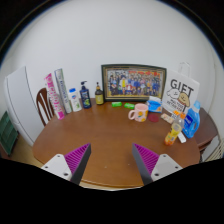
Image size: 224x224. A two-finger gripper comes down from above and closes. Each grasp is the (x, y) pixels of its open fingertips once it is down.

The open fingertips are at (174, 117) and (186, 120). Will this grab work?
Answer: Yes

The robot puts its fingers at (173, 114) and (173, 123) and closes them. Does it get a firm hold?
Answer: No

